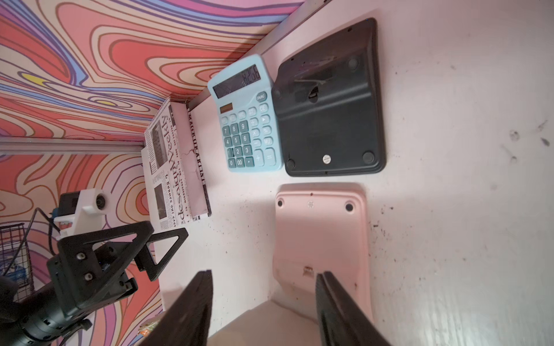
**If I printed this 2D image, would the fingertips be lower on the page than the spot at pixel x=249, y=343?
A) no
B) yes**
A

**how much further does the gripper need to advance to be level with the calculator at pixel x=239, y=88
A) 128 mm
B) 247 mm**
B

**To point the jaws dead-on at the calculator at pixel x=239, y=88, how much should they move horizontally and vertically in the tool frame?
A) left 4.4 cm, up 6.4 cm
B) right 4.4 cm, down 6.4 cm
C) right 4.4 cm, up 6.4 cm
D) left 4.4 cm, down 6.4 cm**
A

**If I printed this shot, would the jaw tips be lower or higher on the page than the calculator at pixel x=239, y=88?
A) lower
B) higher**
A

